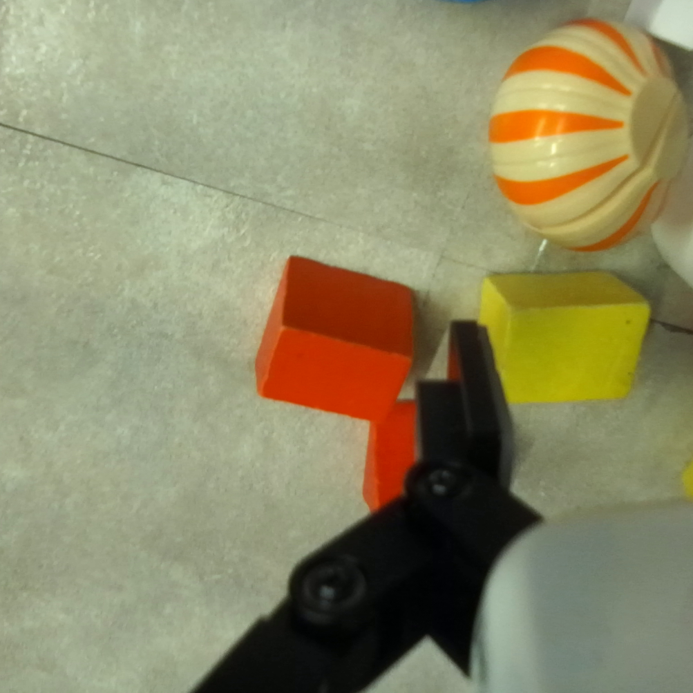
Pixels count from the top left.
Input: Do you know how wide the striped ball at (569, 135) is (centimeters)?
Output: approximately 4.8 cm
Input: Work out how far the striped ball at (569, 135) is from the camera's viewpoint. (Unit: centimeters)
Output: approximately 16.6 cm
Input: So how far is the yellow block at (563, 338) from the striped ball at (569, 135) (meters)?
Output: approximately 0.062 m
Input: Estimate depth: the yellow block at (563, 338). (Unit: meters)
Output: approximately 0.207 m
